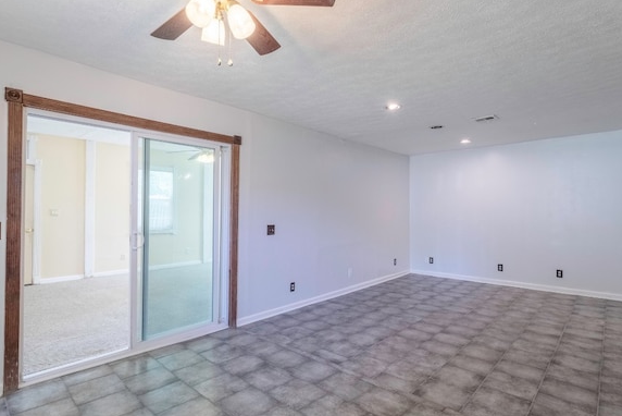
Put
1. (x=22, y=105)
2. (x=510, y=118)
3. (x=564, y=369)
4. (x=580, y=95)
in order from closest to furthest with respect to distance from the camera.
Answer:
(x=22, y=105), (x=564, y=369), (x=580, y=95), (x=510, y=118)

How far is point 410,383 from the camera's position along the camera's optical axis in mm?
2551

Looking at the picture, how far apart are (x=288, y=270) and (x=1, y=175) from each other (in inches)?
117

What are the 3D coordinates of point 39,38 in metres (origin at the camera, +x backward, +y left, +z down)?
(-2.25, 1.89, -1.18)

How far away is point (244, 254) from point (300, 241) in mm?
947

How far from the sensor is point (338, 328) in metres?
3.72

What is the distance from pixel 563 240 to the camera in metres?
5.37

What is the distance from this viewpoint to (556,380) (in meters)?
2.62

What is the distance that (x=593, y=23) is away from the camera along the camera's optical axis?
80.9 inches

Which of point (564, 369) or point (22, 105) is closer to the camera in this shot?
point (22, 105)

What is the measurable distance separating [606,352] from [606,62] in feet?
8.39

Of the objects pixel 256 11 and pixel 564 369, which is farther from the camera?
pixel 564 369

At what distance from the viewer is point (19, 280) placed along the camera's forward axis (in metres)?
2.36

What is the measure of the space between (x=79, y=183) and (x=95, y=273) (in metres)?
1.71

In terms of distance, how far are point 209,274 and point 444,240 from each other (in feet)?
15.6

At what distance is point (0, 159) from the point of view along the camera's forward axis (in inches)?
89.6

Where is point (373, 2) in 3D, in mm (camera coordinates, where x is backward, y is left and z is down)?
(-1847, -345, -1138)

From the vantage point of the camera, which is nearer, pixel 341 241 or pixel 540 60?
pixel 540 60

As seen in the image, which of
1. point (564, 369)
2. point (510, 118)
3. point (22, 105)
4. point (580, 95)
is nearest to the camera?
point (22, 105)

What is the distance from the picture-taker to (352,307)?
14.8ft

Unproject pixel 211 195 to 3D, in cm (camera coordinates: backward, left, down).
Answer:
(-369, 112, -14)

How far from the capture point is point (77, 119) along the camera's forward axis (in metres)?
2.65

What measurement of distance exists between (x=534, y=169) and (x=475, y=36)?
4320 mm
